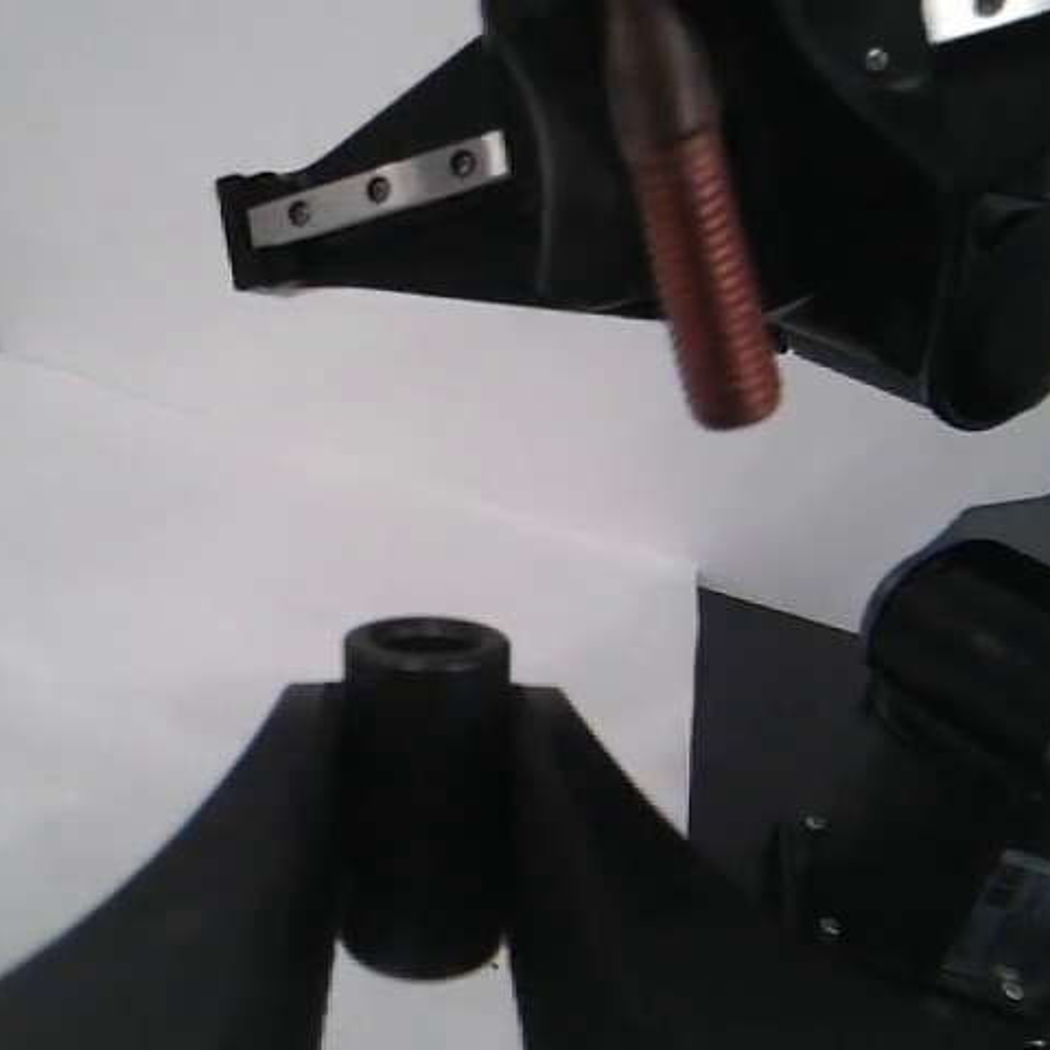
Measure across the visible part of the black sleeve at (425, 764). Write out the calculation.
Physical size: about 3.5 cm
Opposite edges: (425, 617), (425, 981)
Apparent size = 981 - 617 = 364 px
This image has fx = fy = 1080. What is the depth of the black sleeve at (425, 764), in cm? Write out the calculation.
Distance = focal length * physical size / apparent size = 1080 * 3.5 / 364 = 10.4 cm
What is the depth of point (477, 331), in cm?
72.0
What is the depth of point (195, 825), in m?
0.086
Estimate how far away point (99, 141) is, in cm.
74.9
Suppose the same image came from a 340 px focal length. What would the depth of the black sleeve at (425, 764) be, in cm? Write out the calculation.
Distance = focal length * physical size / apparent size = 340 * 3.5 / 364 = 3.3 cm
